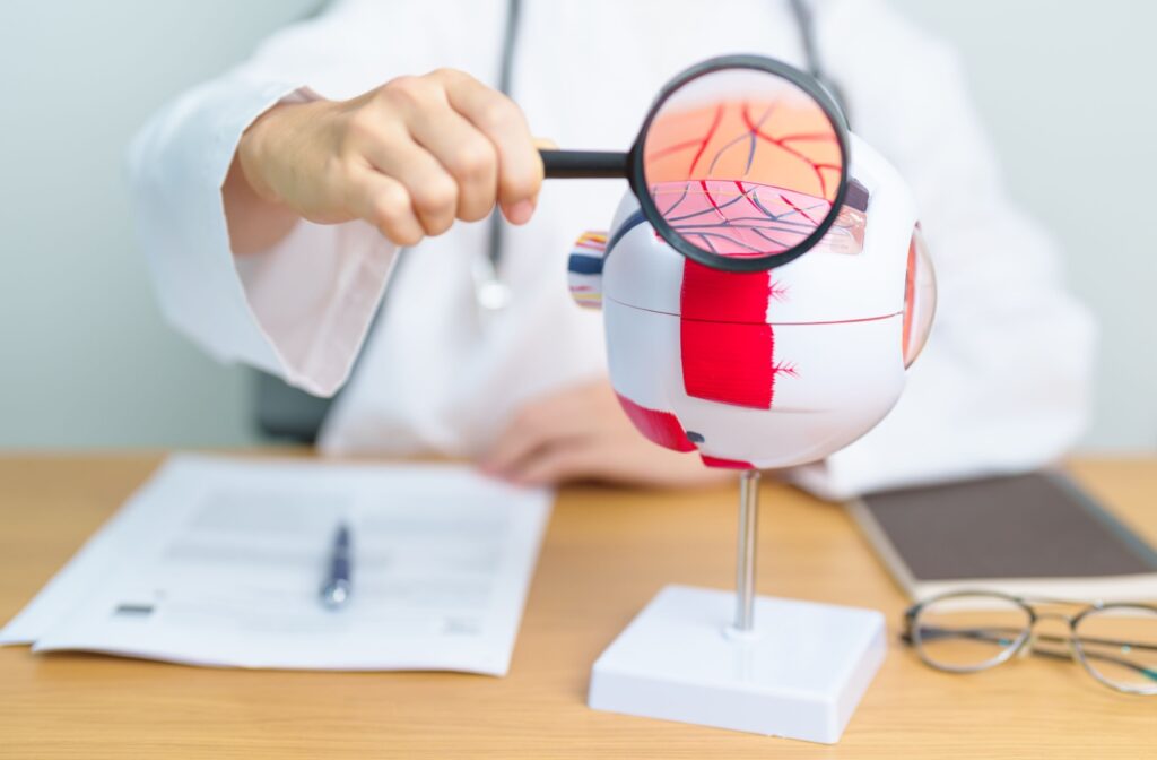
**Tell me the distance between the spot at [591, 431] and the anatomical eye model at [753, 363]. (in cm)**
Around 38.3 cm

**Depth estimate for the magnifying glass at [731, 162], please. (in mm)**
Around 801 mm

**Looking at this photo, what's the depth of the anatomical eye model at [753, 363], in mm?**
Around 830 mm

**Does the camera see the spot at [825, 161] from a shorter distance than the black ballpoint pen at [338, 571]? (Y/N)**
Y

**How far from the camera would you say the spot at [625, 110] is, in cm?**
Around 130.4 cm

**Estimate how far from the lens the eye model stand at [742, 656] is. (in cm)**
Around 91.9 cm

